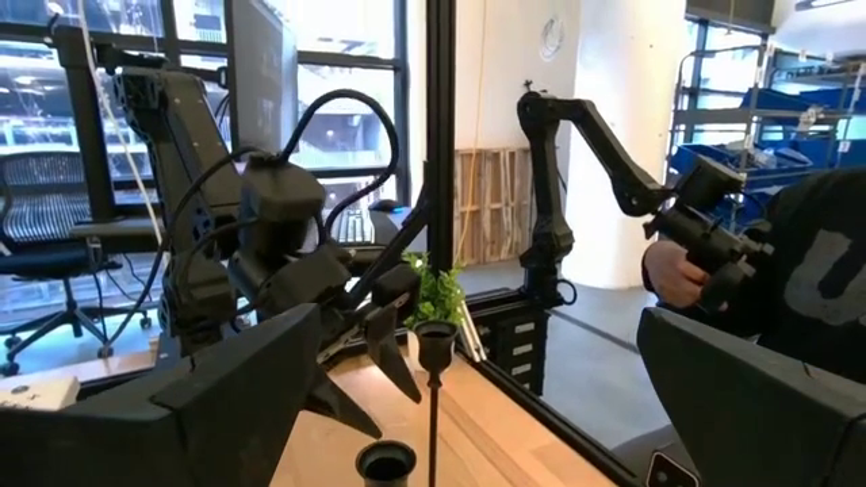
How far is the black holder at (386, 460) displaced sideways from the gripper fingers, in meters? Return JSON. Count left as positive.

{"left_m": 0.039}

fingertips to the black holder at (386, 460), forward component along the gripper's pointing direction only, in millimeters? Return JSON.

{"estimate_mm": 90}

